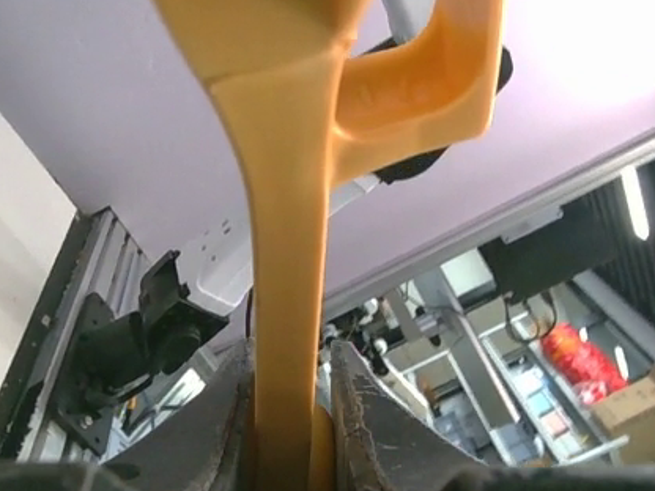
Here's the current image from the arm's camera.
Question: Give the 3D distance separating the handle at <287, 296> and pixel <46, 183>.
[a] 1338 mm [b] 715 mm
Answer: [b] 715 mm

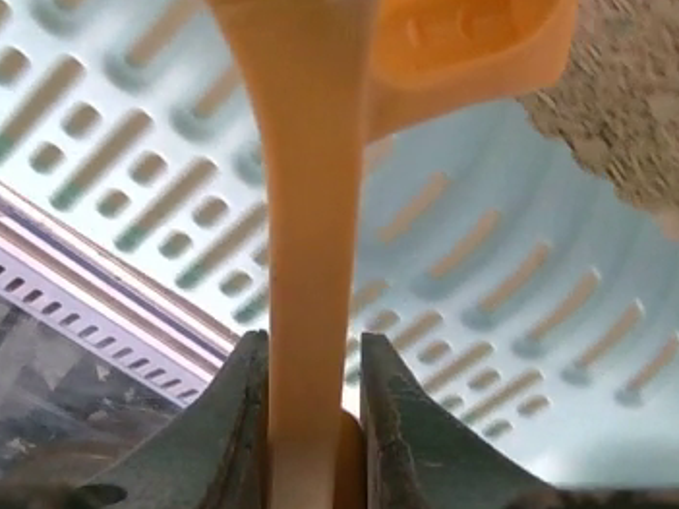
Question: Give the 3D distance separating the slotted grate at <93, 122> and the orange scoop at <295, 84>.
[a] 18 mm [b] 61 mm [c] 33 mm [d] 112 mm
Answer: [b] 61 mm

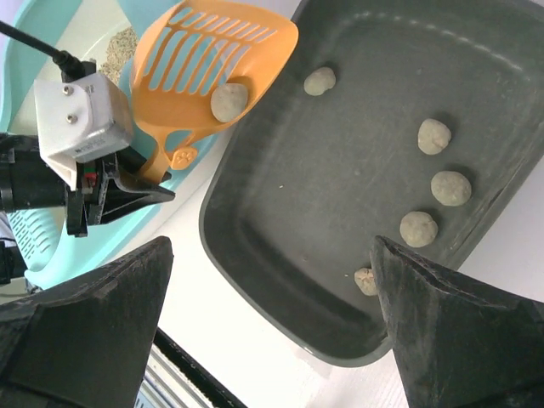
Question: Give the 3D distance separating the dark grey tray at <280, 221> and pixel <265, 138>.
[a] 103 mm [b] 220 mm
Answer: [a] 103 mm

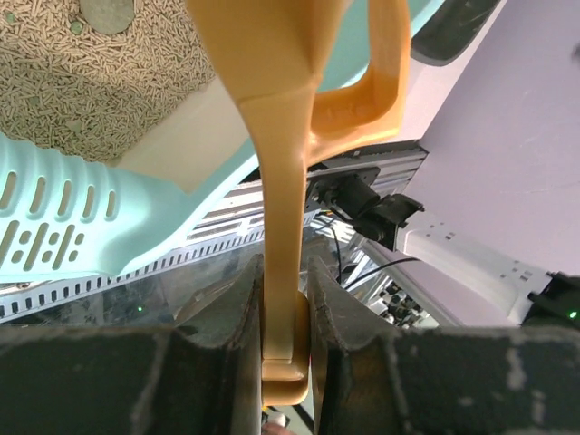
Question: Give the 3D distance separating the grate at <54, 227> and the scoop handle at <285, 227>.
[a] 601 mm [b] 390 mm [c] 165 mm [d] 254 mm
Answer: [c] 165 mm

